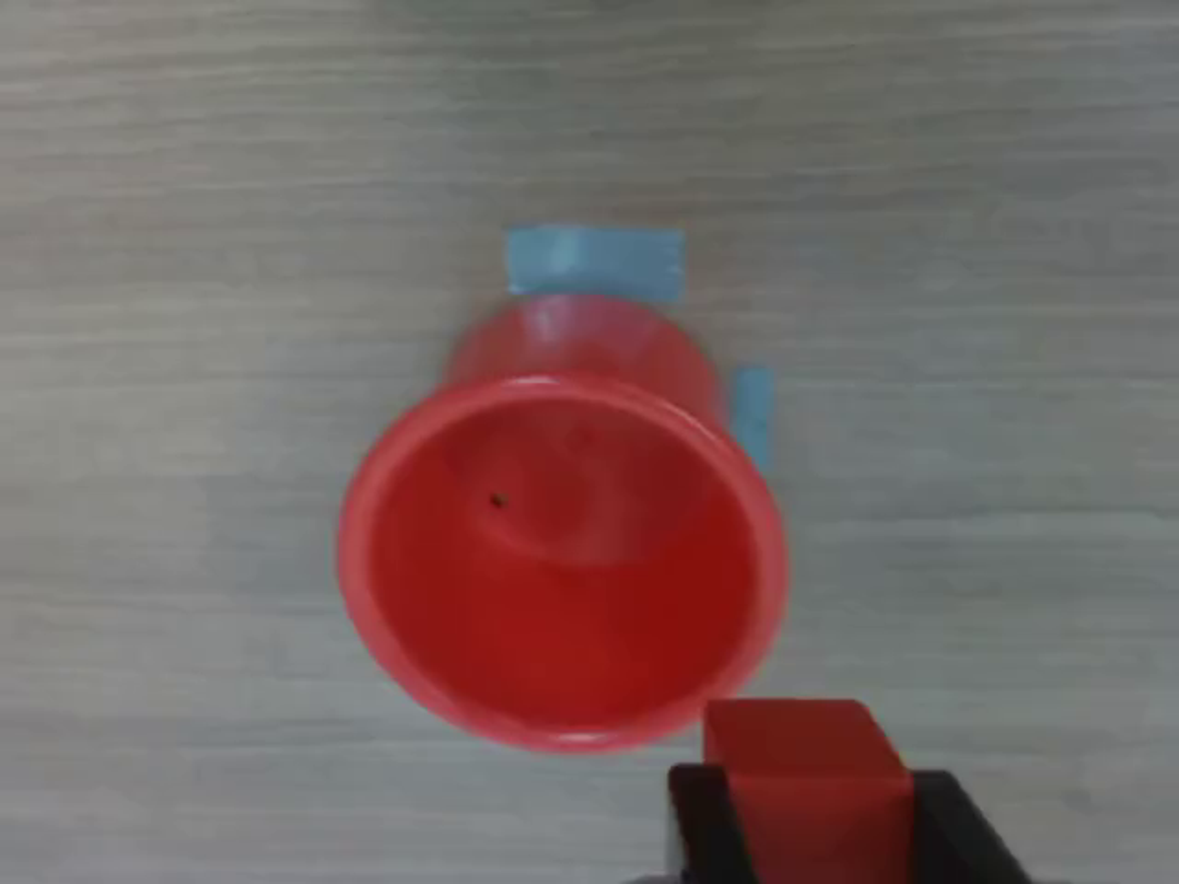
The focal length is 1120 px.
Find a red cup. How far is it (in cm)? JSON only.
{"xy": [562, 544], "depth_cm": 30.6}
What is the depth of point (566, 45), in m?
0.259
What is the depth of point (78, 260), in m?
0.289
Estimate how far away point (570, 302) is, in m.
0.273
